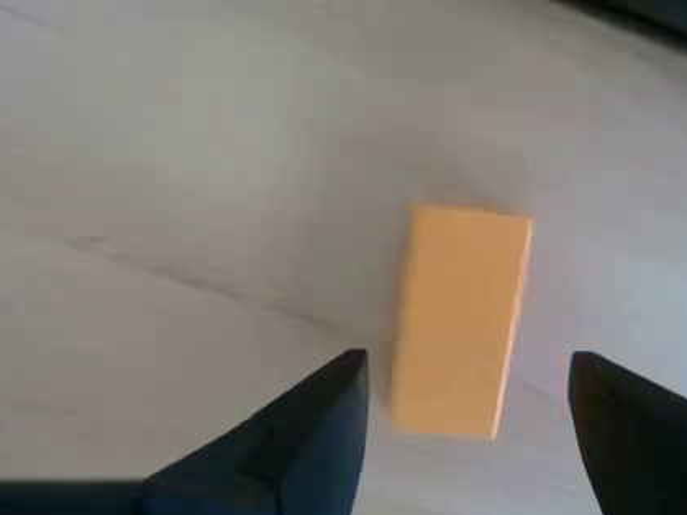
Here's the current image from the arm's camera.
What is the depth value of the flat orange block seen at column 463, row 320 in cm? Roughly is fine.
Somewhere near 14 centimetres.
